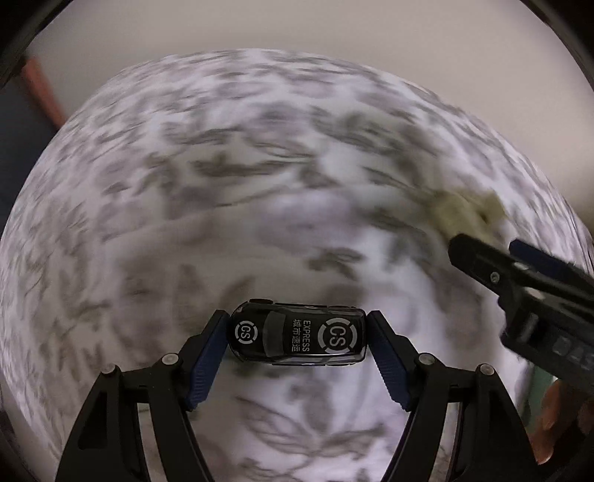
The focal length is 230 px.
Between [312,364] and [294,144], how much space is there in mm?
165

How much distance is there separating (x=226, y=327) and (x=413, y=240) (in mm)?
135

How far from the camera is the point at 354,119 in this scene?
19.1cm

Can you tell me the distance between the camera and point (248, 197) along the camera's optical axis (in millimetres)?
158

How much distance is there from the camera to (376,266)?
144 mm

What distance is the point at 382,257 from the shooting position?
14.6 cm

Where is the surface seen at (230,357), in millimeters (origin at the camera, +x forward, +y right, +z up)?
(124, -39, -62)

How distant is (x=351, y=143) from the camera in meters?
0.179

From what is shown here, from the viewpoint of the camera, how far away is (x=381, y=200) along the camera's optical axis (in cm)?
15.8

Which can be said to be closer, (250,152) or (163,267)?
(163,267)

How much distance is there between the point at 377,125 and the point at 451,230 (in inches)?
4.89

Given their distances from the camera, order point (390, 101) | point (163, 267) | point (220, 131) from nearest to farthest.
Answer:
point (163, 267) → point (220, 131) → point (390, 101)

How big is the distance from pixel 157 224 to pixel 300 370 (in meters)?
0.145

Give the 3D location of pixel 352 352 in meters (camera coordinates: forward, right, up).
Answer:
(0.098, 0.026, -0.046)

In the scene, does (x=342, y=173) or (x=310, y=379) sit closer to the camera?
(x=310, y=379)

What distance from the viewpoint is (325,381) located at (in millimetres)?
121

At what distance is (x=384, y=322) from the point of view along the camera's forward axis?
96 millimetres

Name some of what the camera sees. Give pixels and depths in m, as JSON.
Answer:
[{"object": "floral blanket", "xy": [186, 185], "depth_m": 0.163}, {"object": "black toy car", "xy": [297, 336], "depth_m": 0.098}, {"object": "cream plastic connector", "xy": [466, 215], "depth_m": 0.111}]
